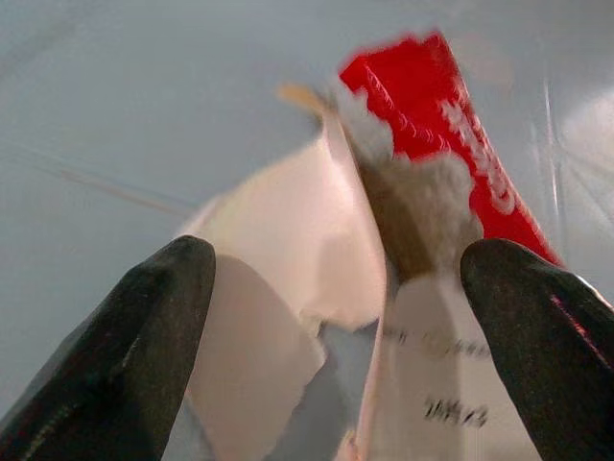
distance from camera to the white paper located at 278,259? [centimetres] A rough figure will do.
Around 11 centimetres.
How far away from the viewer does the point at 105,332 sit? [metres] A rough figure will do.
Around 0.06 metres.
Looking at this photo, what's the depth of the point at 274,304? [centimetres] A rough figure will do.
Around 11 centimetres.
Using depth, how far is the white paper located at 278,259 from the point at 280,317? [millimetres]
Around 16 millimetres.
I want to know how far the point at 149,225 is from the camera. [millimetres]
Around 120 millimetres.
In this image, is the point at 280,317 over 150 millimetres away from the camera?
No.
